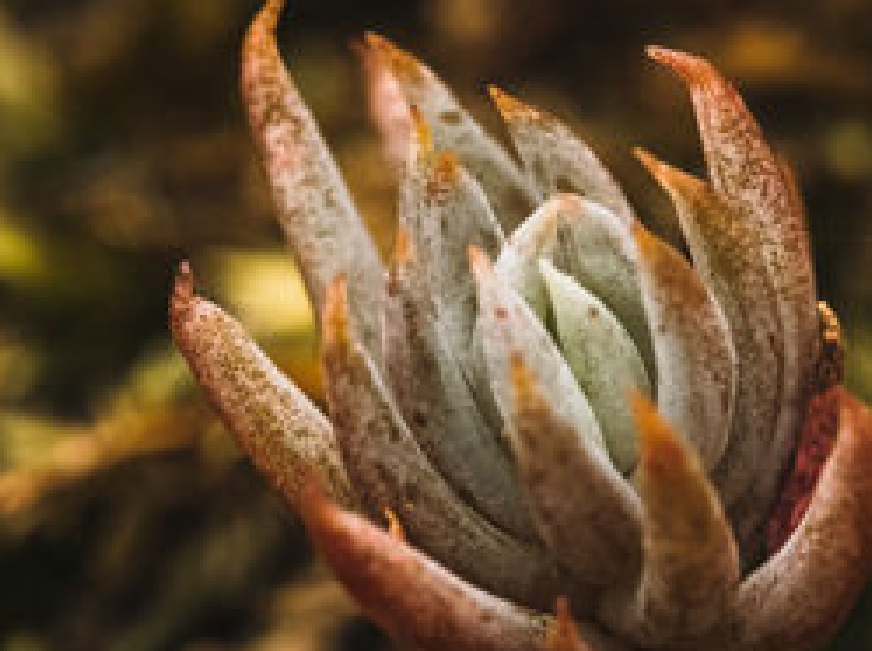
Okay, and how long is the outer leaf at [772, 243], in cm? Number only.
1.7
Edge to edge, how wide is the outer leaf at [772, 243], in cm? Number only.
0.4
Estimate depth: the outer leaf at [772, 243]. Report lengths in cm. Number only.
7.9
